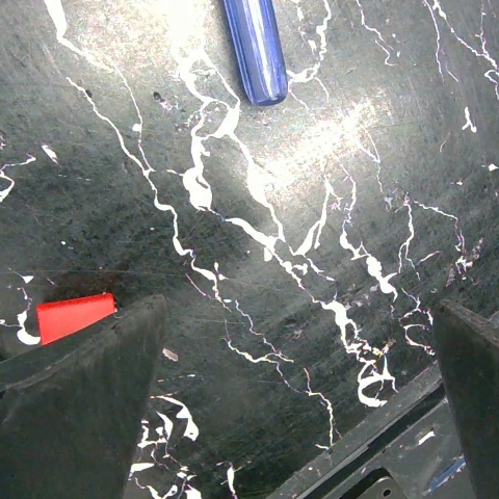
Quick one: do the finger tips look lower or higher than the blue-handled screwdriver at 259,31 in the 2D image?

lower

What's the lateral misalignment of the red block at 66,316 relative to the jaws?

3.9 inches to the left

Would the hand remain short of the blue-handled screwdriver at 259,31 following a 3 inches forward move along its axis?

yes

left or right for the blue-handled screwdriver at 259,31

left

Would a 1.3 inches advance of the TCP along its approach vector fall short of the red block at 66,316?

no

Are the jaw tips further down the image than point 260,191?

yes

